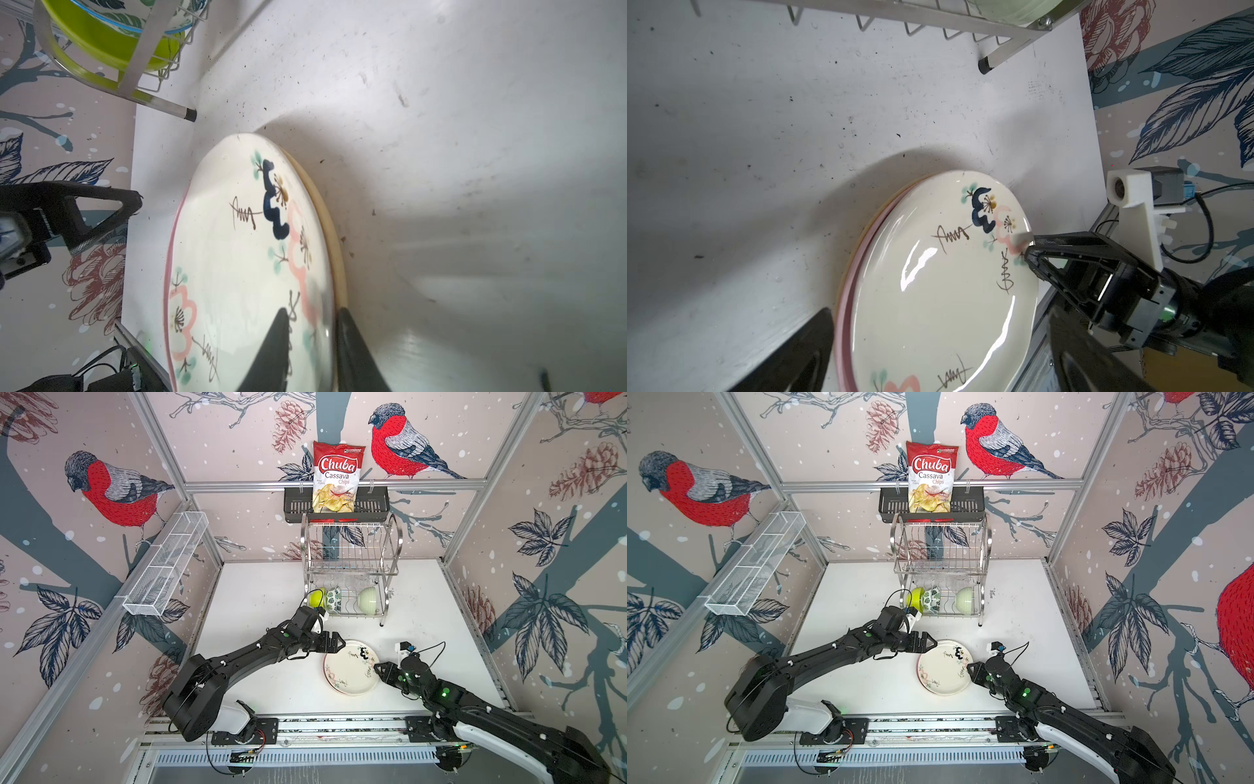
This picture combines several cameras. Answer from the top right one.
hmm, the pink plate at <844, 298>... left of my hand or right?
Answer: Left, no doubt.
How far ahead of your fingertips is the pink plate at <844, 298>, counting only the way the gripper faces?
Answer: 2.8 centimetres more.
